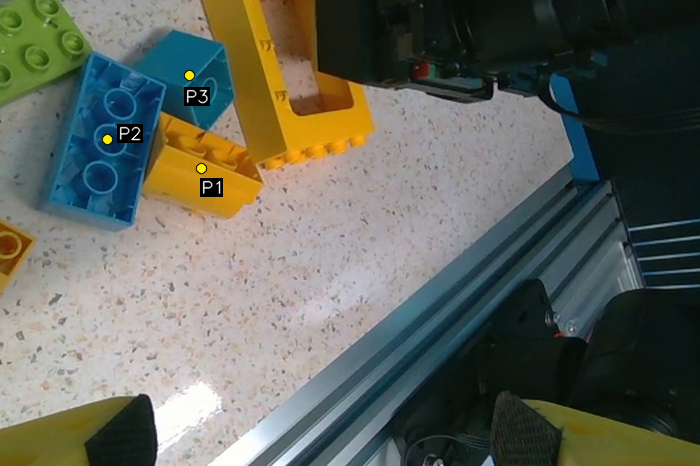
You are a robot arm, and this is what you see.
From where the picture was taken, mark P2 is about 20.4 centimeters away.
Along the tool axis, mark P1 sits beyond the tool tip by 13.1 centimeters.
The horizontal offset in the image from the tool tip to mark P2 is 8.8 centimeters left.
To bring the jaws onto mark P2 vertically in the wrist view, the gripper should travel 1.5 centimeters up.
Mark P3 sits 17.1 centimeters from the gripper's fingertips.
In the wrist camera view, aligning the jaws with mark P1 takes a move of 5.1 centimeters left and 0.2 centimeters up.
